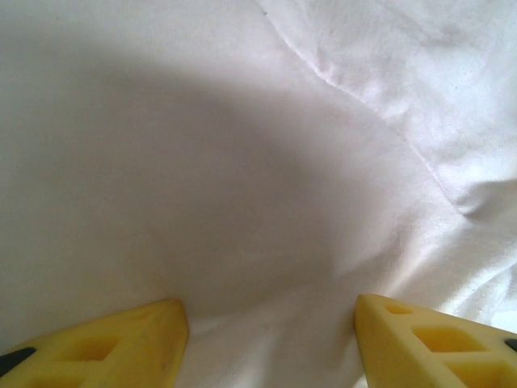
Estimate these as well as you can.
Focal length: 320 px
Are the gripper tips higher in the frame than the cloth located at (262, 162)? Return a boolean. False
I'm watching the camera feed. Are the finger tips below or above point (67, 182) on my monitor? Below
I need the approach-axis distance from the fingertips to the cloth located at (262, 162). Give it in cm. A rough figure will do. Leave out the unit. 2
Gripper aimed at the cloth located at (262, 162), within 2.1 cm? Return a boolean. False
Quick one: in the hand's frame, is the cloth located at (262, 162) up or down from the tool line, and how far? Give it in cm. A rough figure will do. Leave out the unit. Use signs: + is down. -4
